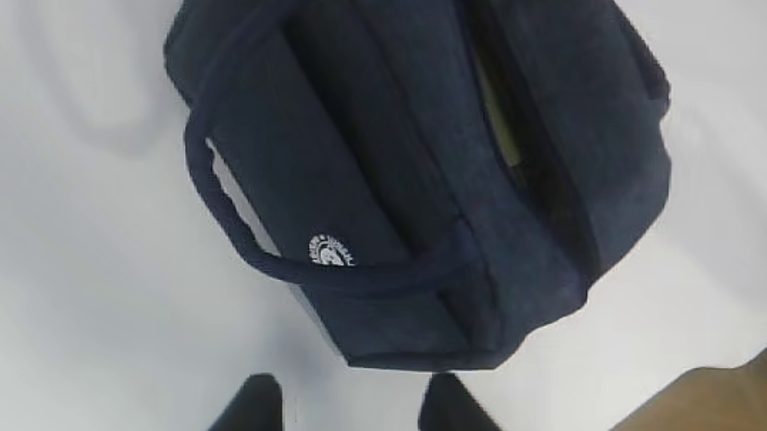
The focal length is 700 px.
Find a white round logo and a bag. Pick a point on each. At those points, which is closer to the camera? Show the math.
White round logo: at (327, 251), depth ≈ 35.7 cm
Bag: at (431, 104), depth ≈ 26.5 cm
Compare the depths: 26.5 < 35.7
Closer: bag
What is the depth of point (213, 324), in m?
0.41
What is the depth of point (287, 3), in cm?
26.5
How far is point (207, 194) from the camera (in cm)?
29.9
